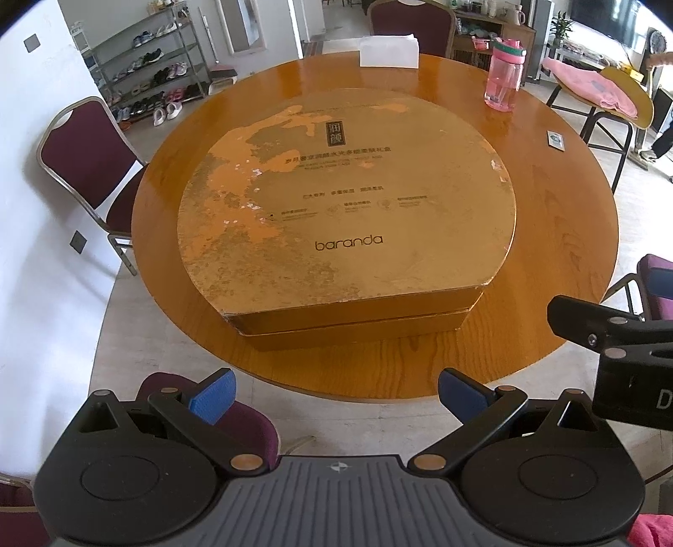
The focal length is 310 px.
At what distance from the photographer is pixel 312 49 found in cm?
272.1

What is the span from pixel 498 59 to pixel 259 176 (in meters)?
0.57

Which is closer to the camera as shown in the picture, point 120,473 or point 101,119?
point 120,473

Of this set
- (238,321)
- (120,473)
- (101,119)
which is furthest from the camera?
(101,119)

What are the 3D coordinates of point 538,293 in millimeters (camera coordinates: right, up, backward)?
(251, 5, -343)

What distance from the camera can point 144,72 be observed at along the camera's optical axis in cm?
206.2

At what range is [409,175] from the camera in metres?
0.30

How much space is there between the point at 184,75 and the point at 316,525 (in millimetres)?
3388

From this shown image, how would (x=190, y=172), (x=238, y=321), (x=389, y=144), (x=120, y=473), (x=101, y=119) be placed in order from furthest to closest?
(x=101, y=119)
(x=190, y=172)
(x=389, y=144)
(x=238, y=321)
(x=120, y=473)

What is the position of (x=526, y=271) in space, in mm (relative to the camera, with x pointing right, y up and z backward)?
(242, 33, -359)

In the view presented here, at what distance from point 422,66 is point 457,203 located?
69.8 cm

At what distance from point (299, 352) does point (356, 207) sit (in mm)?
165

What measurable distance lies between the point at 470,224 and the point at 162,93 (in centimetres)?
349.0

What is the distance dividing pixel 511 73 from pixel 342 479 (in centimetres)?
75.1

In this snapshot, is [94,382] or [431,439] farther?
[94,382]

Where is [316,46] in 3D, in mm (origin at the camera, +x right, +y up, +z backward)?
(-290, 2930, -2789)

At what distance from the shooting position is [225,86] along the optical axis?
2.39m

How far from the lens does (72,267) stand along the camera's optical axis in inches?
42.07

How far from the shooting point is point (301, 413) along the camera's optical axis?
1.04 m

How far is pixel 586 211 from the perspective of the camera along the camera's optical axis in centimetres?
40.2

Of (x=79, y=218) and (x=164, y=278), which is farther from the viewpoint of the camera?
(x=79, y=218)

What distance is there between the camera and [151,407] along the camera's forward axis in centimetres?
7.9

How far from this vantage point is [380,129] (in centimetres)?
33.2
